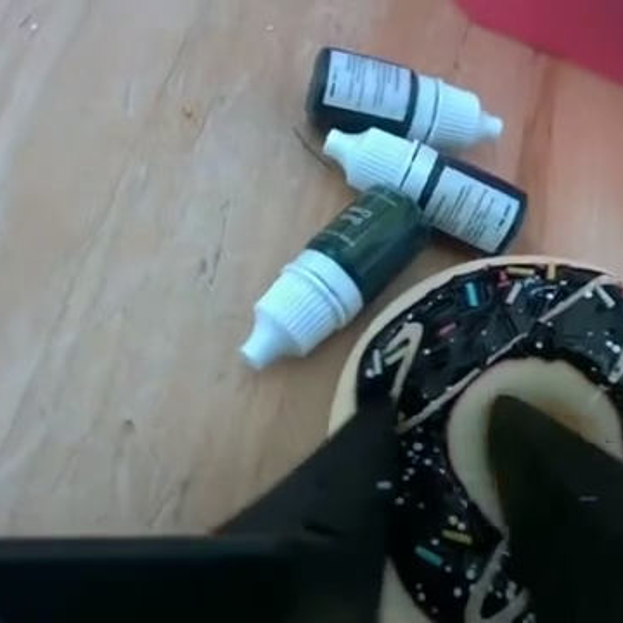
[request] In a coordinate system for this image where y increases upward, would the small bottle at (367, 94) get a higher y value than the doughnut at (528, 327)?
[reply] yes
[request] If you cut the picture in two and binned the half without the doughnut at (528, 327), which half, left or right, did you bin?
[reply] left
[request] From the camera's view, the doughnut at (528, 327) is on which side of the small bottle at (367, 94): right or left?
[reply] right
